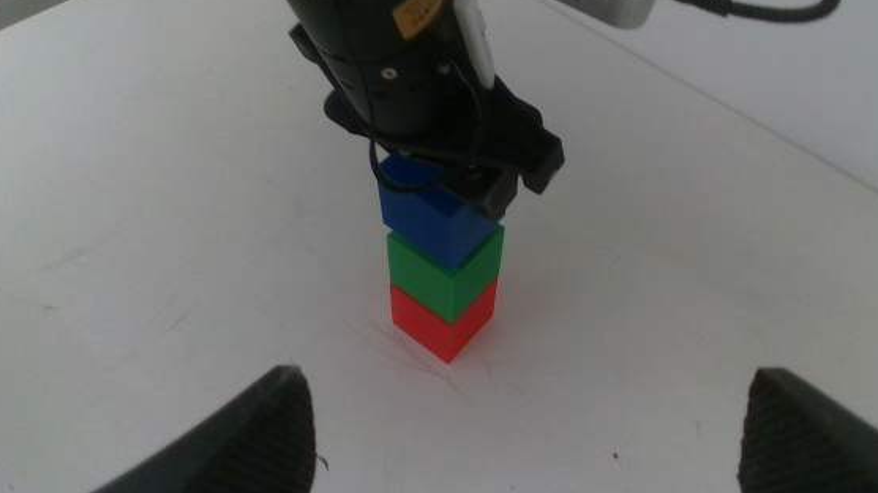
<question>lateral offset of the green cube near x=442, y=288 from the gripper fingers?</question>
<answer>3.5 centimetres left</answer>
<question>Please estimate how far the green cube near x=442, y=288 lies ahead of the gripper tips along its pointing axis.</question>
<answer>about 26.7 centimetres</answer>
